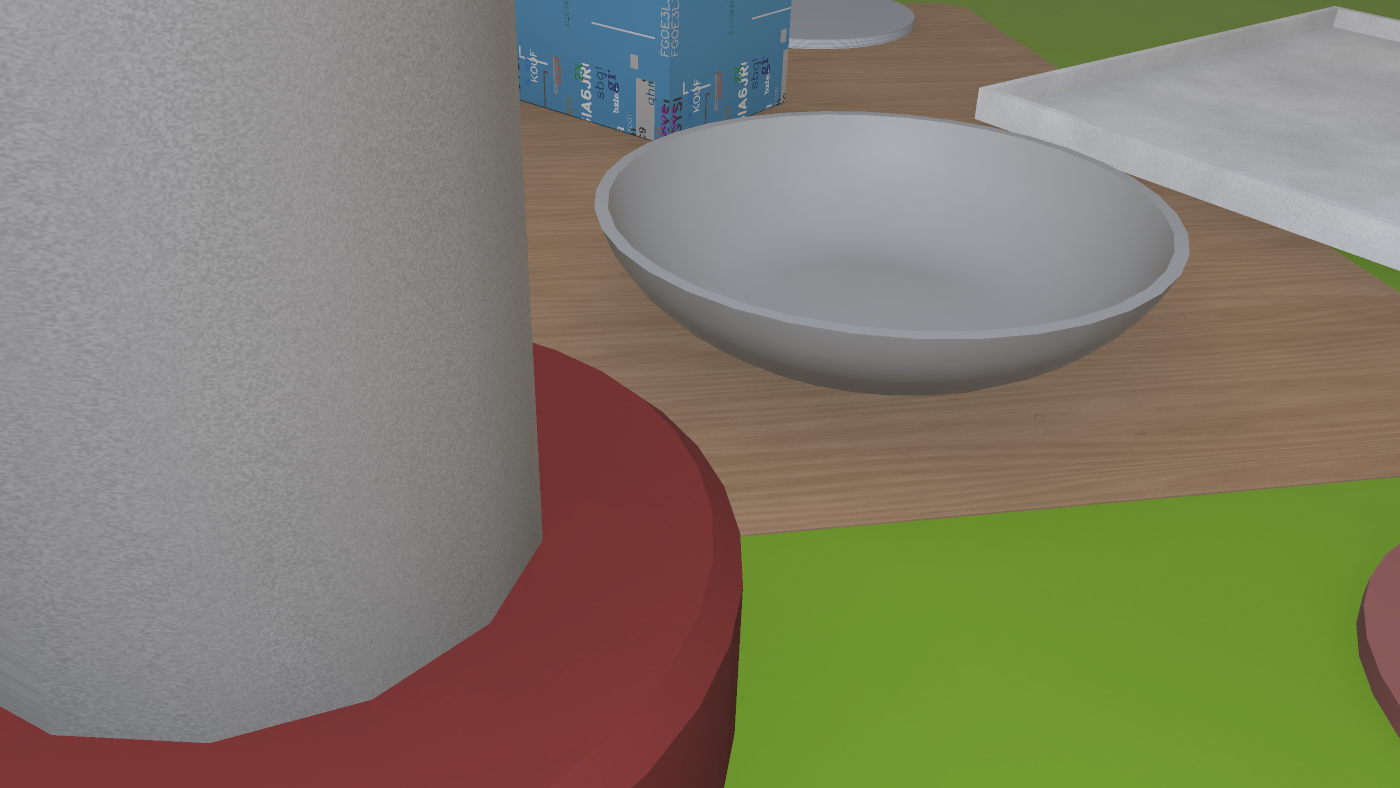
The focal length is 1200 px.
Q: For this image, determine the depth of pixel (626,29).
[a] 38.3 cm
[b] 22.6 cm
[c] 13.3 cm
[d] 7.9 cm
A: [a]
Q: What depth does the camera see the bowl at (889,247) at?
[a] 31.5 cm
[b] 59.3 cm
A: [a]
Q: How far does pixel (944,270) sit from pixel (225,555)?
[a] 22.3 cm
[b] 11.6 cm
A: [a]
